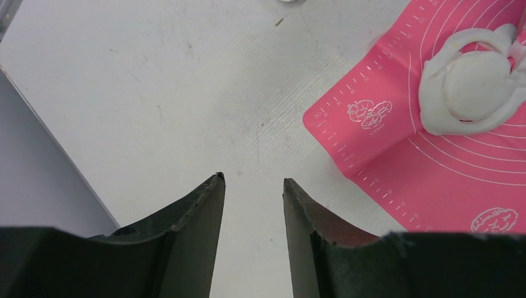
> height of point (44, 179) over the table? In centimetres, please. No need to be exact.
2 cm
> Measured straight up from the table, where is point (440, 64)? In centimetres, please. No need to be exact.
3 cm
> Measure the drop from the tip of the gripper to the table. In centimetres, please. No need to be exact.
19 cm
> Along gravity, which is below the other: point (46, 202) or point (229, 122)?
Point (229, 122)
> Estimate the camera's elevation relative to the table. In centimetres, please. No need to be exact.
32 cm
